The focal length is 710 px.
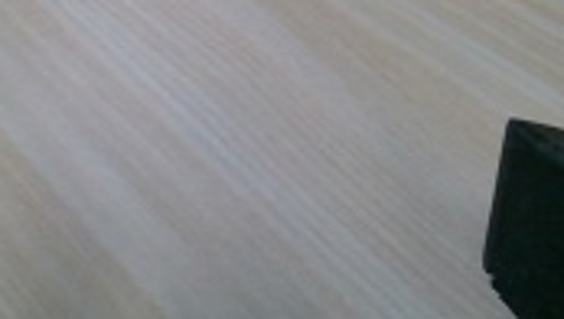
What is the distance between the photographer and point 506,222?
0.328 feet

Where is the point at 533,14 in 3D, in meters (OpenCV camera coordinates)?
(0.061, -0.036, 0.186)

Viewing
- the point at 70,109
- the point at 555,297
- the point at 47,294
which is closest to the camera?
the point at 555,297

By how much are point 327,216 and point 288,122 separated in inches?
0.93

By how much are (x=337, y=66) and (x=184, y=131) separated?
0.04m

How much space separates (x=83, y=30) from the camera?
0.540 feet

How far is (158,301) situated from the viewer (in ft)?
0.44

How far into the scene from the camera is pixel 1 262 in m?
0.13

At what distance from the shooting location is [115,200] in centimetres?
14.4

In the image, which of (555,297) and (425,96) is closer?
(555,297)

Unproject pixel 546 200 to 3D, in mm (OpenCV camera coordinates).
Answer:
(31, 5, 92)

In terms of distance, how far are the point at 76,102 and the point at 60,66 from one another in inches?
0.43

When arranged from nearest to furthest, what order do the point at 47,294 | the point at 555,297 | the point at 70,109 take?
the point at 555,297 → the point at 47,294 → the point at 70,109

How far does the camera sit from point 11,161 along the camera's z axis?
14.4 cm

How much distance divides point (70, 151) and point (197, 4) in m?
0.05

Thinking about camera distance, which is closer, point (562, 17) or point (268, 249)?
point (268, 249)

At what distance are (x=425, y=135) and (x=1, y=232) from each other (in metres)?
0.09

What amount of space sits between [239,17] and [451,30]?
5.2cm

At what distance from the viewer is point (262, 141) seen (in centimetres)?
15.7

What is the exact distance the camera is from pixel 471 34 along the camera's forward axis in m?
0.18

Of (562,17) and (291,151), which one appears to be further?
(562,17)

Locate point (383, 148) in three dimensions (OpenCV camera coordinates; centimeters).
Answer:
(2.1, -0.3, 16.0)

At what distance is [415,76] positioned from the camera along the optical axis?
17.1 cm
